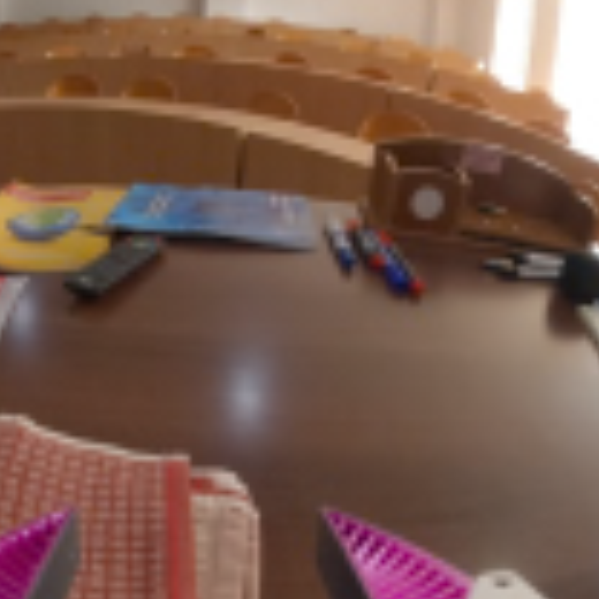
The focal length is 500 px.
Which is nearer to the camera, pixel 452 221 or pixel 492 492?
pixel 492 492

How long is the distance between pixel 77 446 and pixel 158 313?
0.695ft

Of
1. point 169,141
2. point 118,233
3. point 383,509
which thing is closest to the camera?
point 383,509

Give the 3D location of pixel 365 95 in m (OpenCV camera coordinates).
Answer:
(0.440, -1.230, 2.873)

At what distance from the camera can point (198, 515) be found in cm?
27.5

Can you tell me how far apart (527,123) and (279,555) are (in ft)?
13.309

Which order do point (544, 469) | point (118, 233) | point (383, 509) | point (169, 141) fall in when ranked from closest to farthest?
1. point (383, 509)
2. point (544, 469)
3. point (118, 233)
4. point (169, 141)

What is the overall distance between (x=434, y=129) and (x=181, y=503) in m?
2.891

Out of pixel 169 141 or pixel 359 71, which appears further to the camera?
pixel 359 71

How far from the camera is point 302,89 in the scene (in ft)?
9.792

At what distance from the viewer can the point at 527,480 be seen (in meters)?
0.362

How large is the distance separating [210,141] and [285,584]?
1939 mm

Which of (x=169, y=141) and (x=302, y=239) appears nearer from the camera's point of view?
(x=302, y=239)

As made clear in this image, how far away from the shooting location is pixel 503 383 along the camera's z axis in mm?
468

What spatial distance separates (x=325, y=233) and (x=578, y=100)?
17.729 feet

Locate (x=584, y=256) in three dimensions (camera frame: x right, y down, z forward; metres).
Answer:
(0.430, -0.068, 0.659)

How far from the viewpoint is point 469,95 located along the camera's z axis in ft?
11.154

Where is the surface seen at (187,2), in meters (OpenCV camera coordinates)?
(-1.326, -4.065, 5.886)

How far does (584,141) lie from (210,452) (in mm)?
5666

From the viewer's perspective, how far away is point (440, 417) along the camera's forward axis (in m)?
0.414

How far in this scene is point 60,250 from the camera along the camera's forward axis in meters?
0.557

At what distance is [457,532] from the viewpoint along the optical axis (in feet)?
1.027

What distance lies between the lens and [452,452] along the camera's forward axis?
0.380 meters
